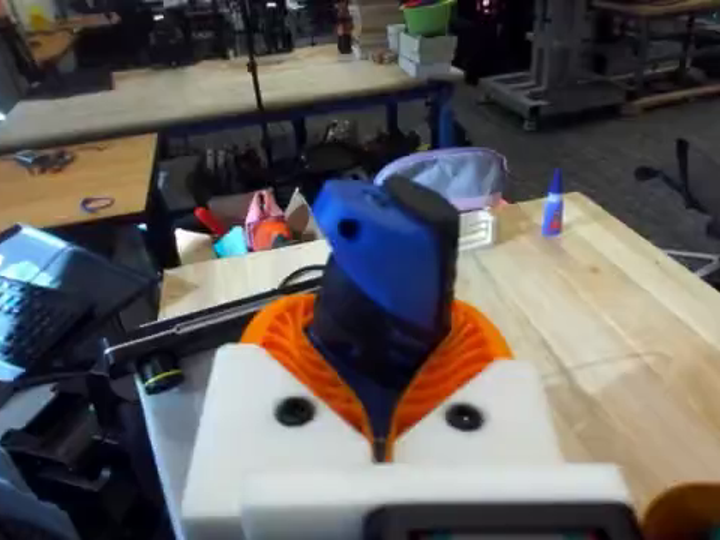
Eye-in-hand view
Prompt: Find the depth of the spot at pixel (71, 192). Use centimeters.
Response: 148.6 cm

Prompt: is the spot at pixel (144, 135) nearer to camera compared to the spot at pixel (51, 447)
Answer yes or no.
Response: no

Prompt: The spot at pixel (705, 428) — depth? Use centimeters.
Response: 56.5 cm

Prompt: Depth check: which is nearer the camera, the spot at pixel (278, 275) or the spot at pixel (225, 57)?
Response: the spot at pixel (278, 275)

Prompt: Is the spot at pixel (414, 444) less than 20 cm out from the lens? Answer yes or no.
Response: yes

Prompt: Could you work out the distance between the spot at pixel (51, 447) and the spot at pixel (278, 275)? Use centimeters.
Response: 53.5 cm

